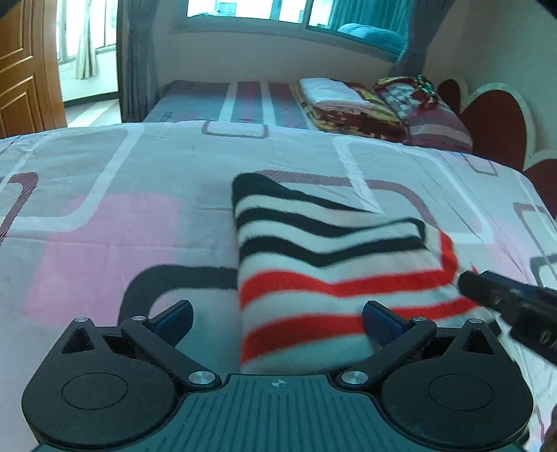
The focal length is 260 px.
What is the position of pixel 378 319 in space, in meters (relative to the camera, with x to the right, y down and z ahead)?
(0.048, 0.039, 0.119)

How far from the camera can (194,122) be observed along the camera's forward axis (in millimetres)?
378

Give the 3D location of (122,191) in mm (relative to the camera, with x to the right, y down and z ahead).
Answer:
(-179, -56, 250)

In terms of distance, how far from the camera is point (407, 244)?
0.687 ft

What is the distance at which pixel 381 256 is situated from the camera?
19.9cm

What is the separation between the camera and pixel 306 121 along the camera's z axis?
1.173 m

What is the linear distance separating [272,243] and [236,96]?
1416 mm

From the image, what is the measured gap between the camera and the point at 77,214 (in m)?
0.215

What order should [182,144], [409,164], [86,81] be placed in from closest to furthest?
[182,144]
[409,164]
[86,81]

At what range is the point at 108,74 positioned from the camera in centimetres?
220.0

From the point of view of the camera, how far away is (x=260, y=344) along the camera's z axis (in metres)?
0.132

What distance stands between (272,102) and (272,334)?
4.644 ft

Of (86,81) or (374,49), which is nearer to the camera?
(374,49)

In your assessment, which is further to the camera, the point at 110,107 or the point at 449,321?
the point at 110,107

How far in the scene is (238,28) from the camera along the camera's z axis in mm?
1238

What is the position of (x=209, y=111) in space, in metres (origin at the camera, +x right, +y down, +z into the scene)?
(-0.348, -0.624, 1.106)

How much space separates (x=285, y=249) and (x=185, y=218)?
115 mm

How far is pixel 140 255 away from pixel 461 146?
1.555 m

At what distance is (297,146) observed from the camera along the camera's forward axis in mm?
369

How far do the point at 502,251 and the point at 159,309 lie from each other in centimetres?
45.2

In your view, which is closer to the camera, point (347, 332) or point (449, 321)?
point (347, 332)

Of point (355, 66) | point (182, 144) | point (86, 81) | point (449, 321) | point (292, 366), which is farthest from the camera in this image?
point (86, 81)

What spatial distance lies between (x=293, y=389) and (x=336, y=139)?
422mm
